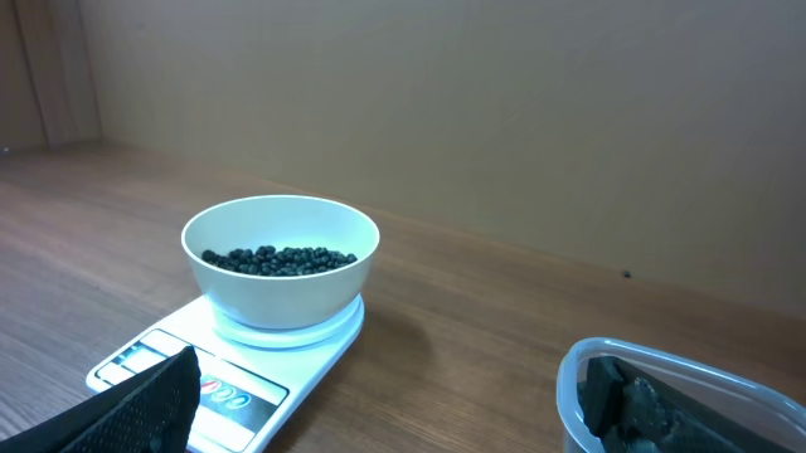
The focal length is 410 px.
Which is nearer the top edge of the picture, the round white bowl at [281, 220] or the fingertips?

the round white bowl at [281, 220]

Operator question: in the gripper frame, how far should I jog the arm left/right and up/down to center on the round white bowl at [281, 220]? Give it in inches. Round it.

5 inches left, 4 inches down

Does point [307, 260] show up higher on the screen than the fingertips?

yes

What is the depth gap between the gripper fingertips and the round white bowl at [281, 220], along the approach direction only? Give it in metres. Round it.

0.32 metres

